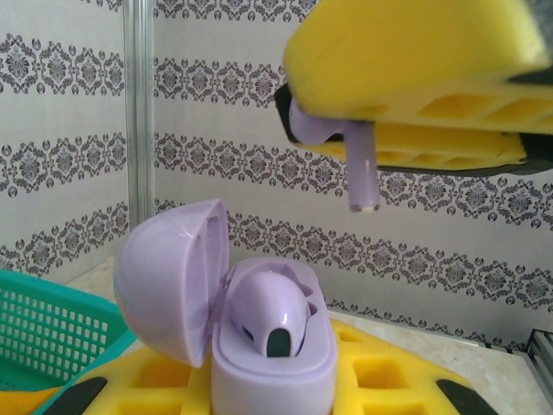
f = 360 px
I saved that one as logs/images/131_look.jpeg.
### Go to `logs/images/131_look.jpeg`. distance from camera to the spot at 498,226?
Around 0.561m.

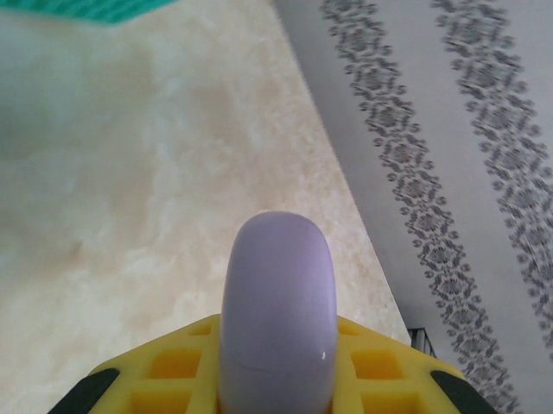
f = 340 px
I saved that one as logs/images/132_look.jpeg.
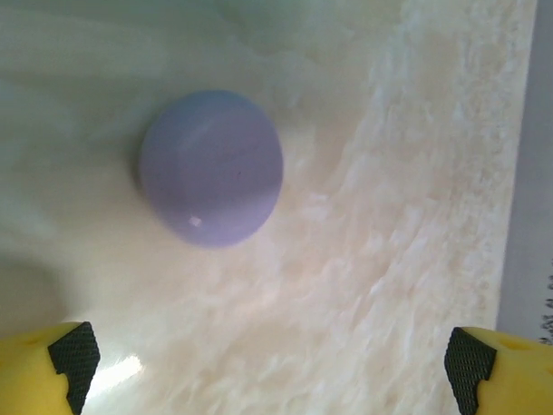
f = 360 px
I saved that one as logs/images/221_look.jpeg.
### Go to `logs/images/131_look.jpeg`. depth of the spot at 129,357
Close to 0.068m.

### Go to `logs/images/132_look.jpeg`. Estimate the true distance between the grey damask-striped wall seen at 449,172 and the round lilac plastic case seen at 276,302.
I'd say 0.523m.

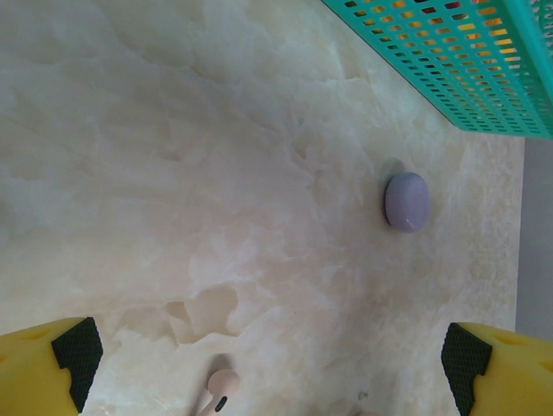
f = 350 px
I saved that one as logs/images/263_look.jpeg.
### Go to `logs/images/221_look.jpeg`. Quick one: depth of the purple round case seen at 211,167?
About 0.101m from the camera.

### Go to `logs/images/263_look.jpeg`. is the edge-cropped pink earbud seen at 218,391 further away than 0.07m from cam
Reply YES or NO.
YES.

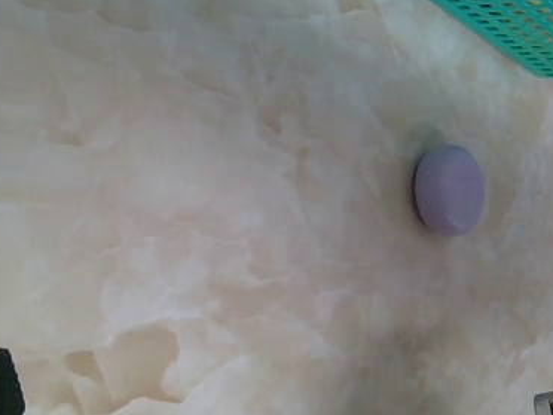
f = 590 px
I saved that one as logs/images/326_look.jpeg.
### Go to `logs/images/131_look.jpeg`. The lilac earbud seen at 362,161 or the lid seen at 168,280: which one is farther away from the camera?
The lilac earbud is deeper.

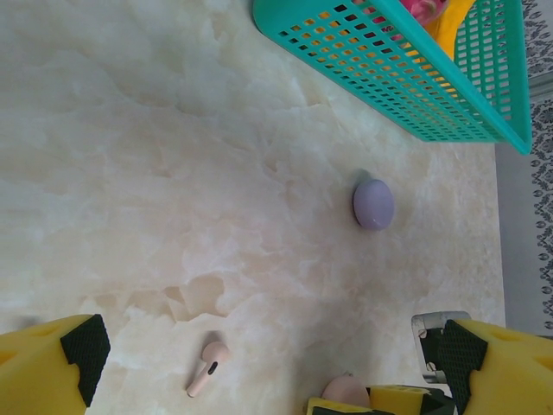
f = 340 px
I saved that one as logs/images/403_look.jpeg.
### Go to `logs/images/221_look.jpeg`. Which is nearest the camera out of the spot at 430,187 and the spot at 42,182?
Looks like the spot at 42,182.

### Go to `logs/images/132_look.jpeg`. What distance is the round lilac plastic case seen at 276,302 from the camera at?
Roughly 0.053m from the viewpoint.

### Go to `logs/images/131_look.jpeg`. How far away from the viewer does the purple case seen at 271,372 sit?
Depth: 0.050m.

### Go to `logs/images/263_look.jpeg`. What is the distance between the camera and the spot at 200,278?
Estimated at 0.168m.

